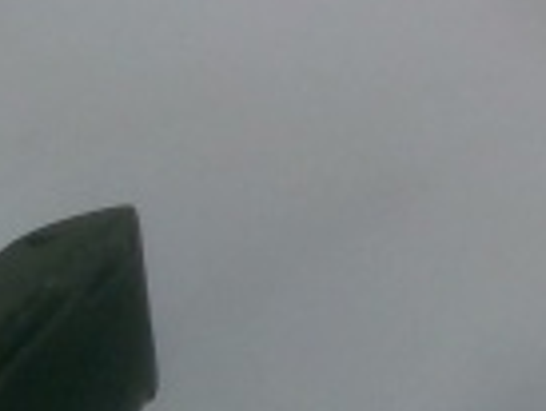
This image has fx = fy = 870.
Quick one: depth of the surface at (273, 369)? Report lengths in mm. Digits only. 197
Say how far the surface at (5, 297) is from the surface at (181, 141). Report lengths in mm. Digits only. 171
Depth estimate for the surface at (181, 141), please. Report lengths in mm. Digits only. 249
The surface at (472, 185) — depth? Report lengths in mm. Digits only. 225
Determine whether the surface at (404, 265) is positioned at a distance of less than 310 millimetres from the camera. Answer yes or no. Yes.
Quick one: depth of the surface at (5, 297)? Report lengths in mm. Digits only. 80
